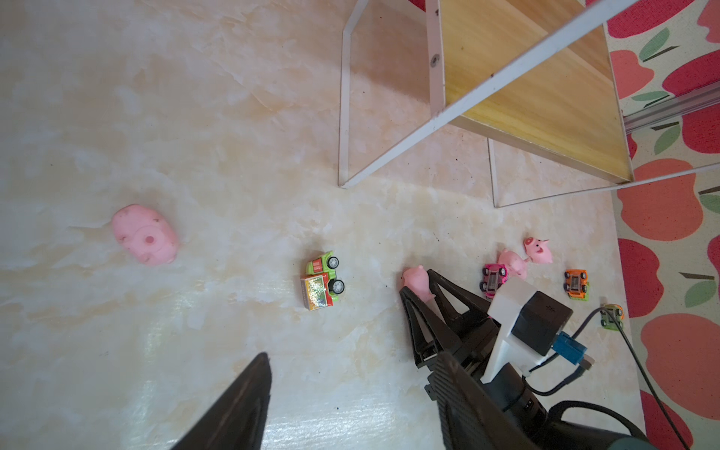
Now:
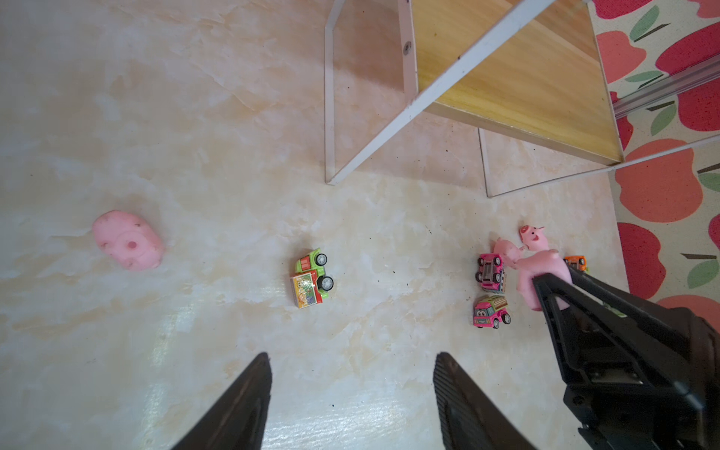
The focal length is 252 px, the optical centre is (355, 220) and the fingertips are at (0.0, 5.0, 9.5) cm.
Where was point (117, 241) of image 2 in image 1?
[135, 235]
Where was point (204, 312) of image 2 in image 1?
[215, 310]
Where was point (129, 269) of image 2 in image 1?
[144, 264]
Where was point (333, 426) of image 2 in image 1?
[337, 429]
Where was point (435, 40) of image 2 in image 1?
[461, 54]
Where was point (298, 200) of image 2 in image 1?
[311, 202]
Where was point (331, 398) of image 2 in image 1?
[336, 401]
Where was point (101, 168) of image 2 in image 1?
[120, 161]
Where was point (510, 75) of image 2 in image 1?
[531, 91]
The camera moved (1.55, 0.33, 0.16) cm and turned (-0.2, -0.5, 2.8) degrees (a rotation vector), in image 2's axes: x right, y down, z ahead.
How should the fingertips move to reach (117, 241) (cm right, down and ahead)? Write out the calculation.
Match in image 1: (135, 235)
Lens distortion: small
Without the rotation = (135, 235) rotated by (0.2, 0.5, -2.8) degrees = (140, 245)
Parallax in x = 140 − 117 = 23 px
Pixels from centre = 140 − 355 = -215 px
Depth = (focal length × move right − pixels from centre × move ahead) ÷ parallax = (252 × 1.55 − (-215) × 0.16) ÷ 23 = (390.6 − (-34.4)) ÷ 23 = 425 ÷ 23 = 18.5 cm
Right of the camera = (x − centre x) × depth ÷ focal length = (117 − 355) × 18.5 ÷ 252 = -17.5 cm
Down from the camera = (y − centre y) × depth ÷ focal length = (241 − 220) × 18.5 ÷ 252 = 1.5 cm
From the fingertips = (right, down, depth) − fingertips = (-17.5, 1.5, 18.5) − (0.0, 5.0, 9.5) = (-17.5, -3.5, 9.0) cm
Would closing now pinch that exact spot? no
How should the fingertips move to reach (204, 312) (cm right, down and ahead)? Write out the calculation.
Match in image 1: (215, 310)
Lens distortion: small
Without the rotation = (215, 310) rotated by (0.2, 0.5, -2.8) degrees = (223, 315)
Parallax in x = 223 − 204 = 19 px
Pixels from centre = 223 − 355 = -132 px
Depth = (focal length × move right − pixels from centre × move ahead) ÷ parallax = (252 × 1.55 − (-132) × 0.16) ÷ 19 = (390.6 − (-21.12)) ÷ 19 = 411.72 ÷ 19 = 21.7 cm
Right of the camera ≈ -13.0 cm
Down from the camera ≈ 7.5 cm
From the fingertips = (right, down, depth) − fingertips = (-13.0, 7.5, 21.7) − (0.0, 5.0, 9.5) = (-13.0, 2.5, 12.2) cm
Would closing now pinch that exact spot? no
